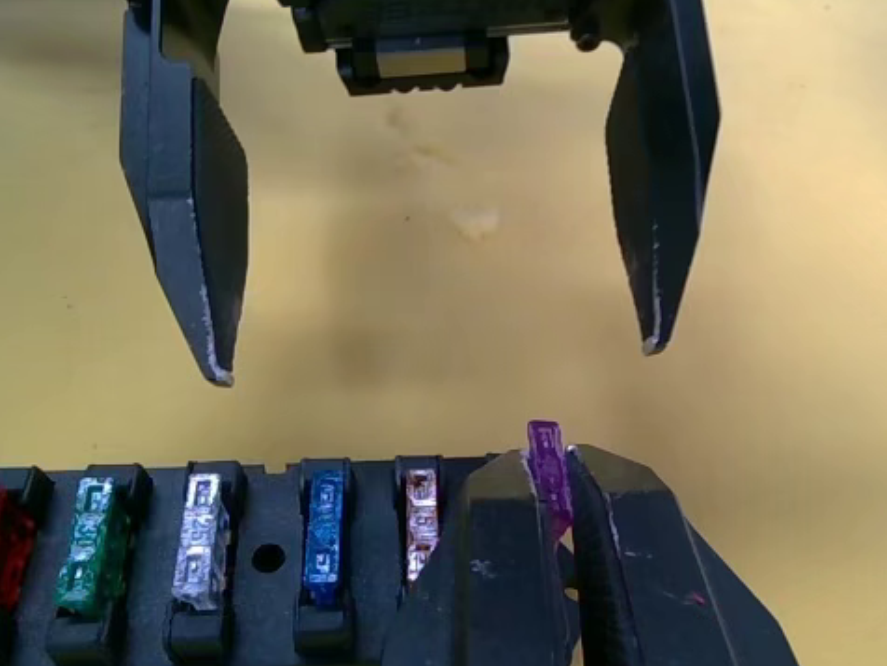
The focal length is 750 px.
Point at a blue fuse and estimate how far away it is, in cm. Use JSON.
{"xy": [325, 523], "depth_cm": 10.7}
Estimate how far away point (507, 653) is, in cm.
6.1
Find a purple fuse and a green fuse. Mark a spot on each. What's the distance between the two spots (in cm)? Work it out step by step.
Purple fuse: at (548, 461), depth ≈ 10.3 cm
Green fuse: at (94, 569), depth ≈ 10.3 cm
Offset across the image ≈ 6.5 cm
Depth offset = 10.3 - 10.3 = 0.0 cm
Straight-line distance = √(offset across the image² + depth offset²) = √(6.5² + 0.0²) = 6.5 cm
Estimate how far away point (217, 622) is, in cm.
10.1
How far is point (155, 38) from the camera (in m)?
0.119
